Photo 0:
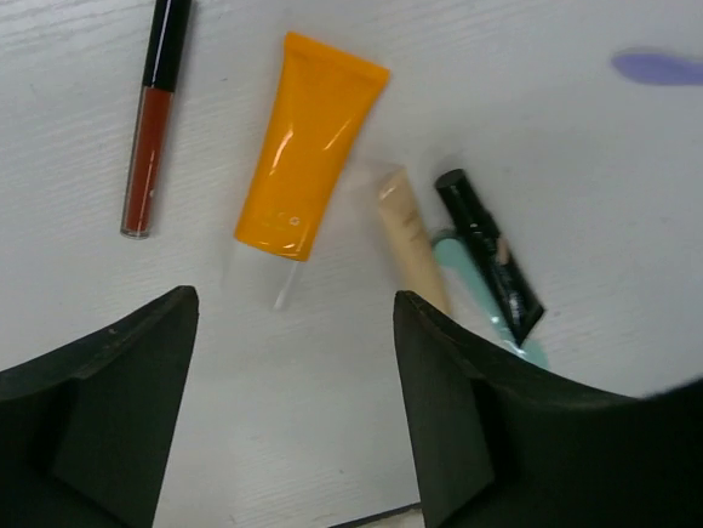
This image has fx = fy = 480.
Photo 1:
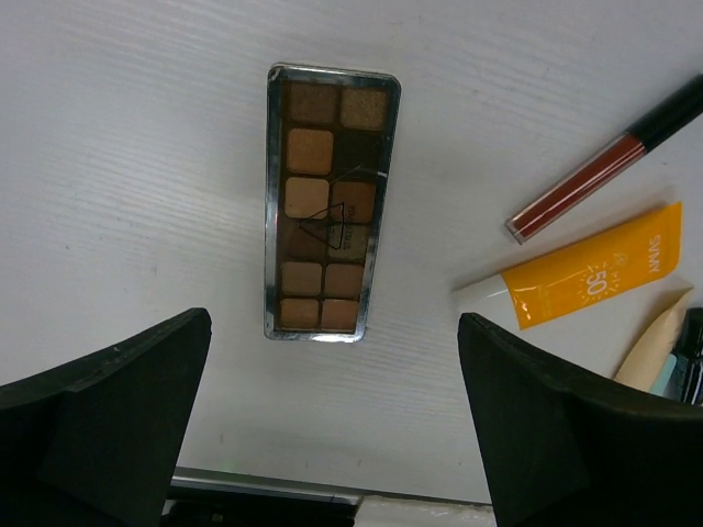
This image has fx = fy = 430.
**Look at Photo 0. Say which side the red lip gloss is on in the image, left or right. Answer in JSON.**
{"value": "left"}

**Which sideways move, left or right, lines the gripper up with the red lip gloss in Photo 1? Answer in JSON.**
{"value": "right"}

